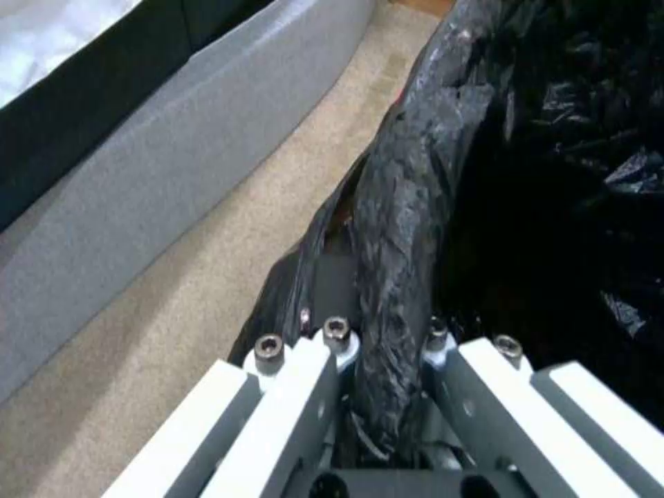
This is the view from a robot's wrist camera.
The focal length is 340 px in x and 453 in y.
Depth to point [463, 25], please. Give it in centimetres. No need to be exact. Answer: Its depth is about 13 cm.
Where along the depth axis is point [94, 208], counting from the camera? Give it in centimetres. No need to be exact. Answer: Somewhere near 40 cm.
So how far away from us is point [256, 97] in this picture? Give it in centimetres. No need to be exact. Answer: Estimated at 56 cm.
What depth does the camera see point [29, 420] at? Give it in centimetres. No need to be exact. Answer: Point [29, 420] sits about 41 cm away.
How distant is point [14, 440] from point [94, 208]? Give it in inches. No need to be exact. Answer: roughly 9 in
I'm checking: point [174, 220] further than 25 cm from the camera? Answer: Yep
